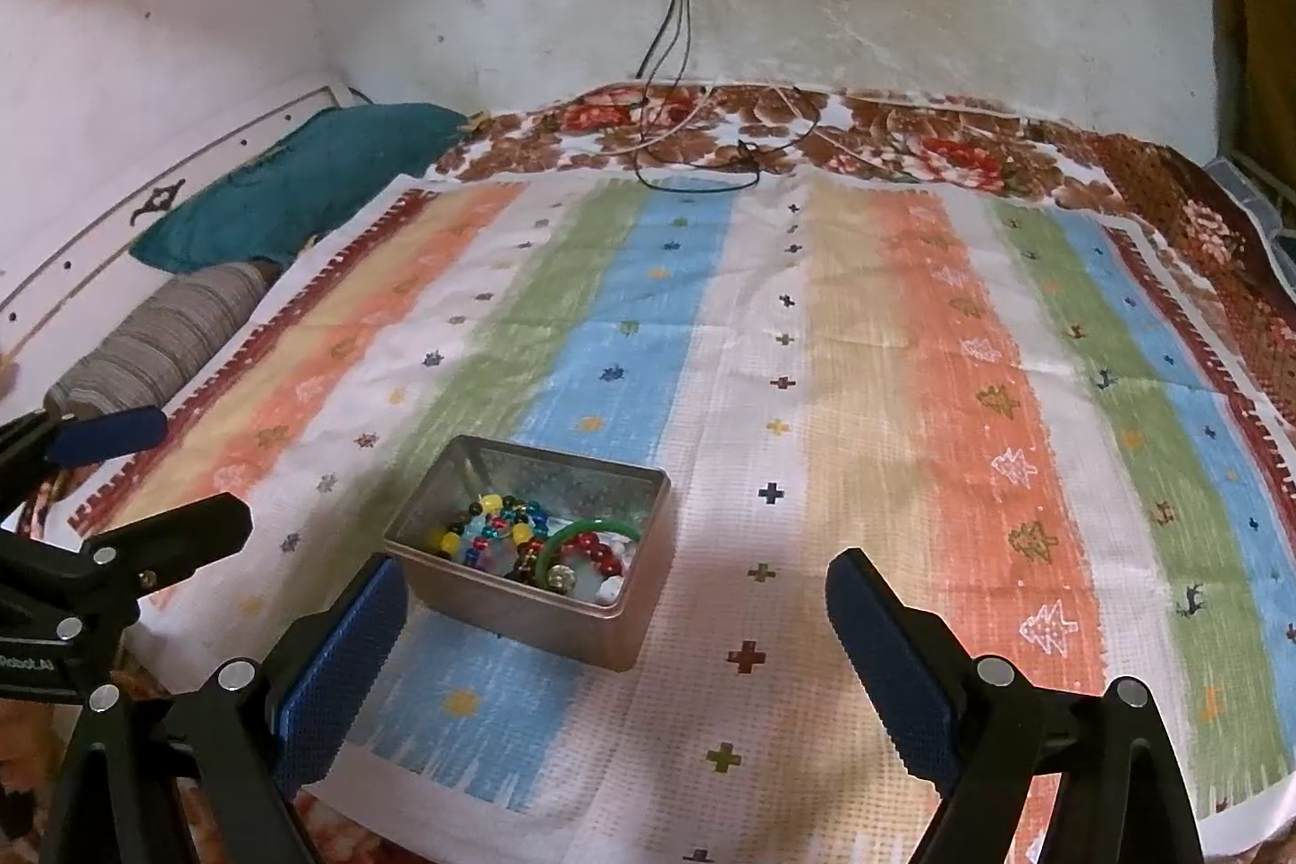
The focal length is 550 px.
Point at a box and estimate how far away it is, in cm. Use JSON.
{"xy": [570, 485], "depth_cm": 32.8}
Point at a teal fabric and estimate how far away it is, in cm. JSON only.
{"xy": [316, 178], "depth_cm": 78.9}
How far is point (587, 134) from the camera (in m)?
0.939
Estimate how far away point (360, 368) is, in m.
0.516
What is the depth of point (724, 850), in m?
0.181
